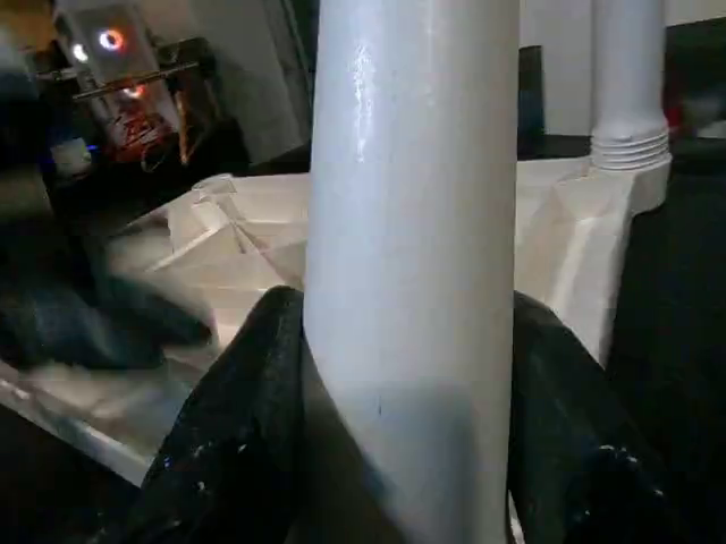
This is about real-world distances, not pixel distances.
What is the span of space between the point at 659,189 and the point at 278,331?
0.339 meters

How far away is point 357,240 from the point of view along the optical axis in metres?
0.074

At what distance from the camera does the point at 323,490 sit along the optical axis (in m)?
0.077

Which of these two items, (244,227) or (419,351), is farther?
(244,227)

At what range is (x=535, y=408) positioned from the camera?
0.240 feet

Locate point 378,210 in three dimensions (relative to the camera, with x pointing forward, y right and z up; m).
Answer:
(0.073, 0.003, 0.011)

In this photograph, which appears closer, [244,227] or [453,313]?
[453,313]

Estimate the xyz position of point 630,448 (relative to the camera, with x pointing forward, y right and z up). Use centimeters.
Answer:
(5.8, 3.5, -2.3)

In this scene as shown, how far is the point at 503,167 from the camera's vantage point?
76 millimetres

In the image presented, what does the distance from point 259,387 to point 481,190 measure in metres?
0.047

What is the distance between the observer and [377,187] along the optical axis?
73mm

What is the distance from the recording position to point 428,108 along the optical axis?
7.2 centimetres

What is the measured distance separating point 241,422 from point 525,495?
0.050 metres

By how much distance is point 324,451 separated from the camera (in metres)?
0.076

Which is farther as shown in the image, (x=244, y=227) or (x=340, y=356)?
(x=244, y=227)

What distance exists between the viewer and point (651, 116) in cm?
31.3

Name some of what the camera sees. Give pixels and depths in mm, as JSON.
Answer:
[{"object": "tube", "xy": [410, 226], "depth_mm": 71}]

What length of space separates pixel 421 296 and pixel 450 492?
0.033 metres
